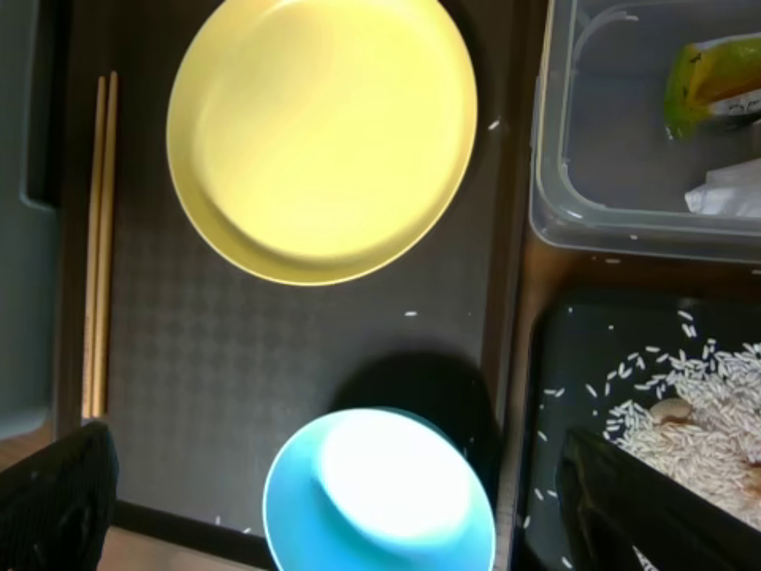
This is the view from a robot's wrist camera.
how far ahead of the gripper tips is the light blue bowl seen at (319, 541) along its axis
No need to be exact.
0.13m.

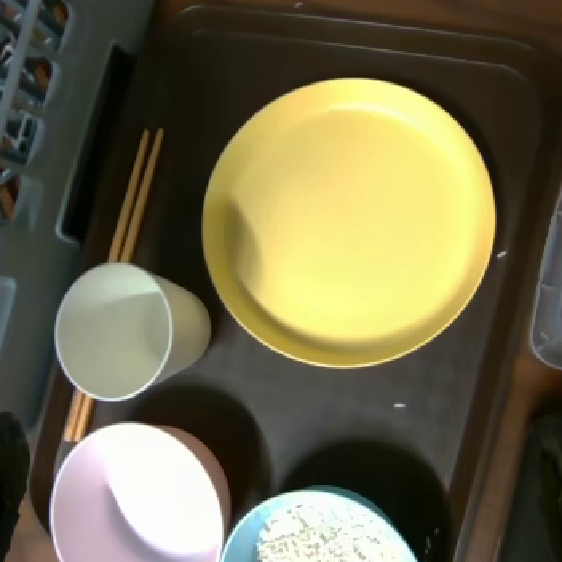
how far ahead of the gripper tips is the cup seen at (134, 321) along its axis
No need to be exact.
0.23m.

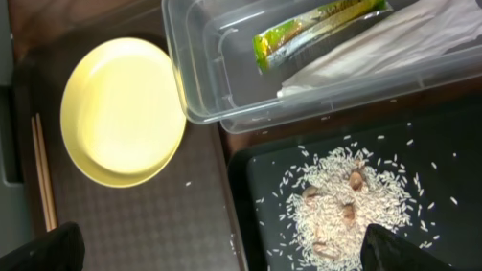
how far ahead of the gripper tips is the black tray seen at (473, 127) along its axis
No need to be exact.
0.19m.

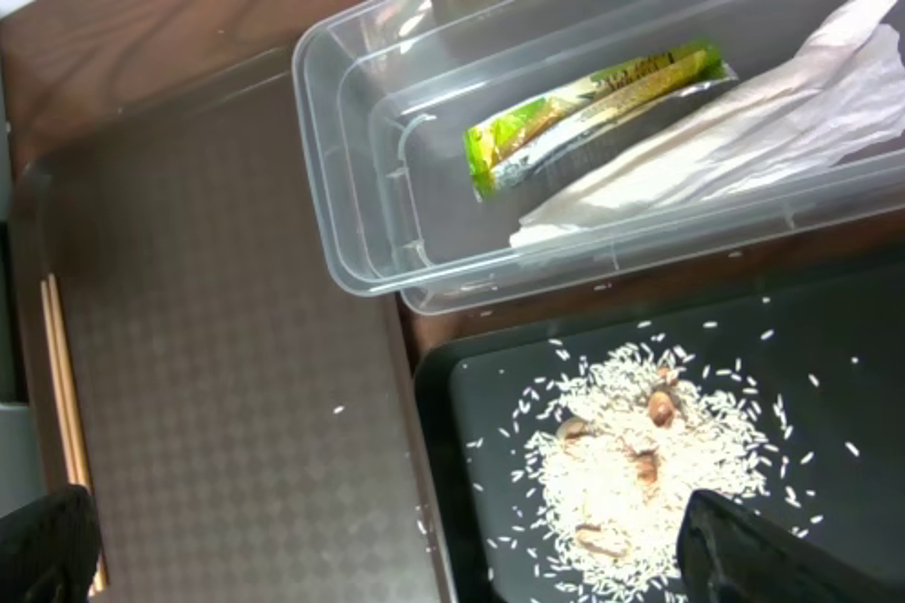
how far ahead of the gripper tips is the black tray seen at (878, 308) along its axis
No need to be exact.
0.18m.

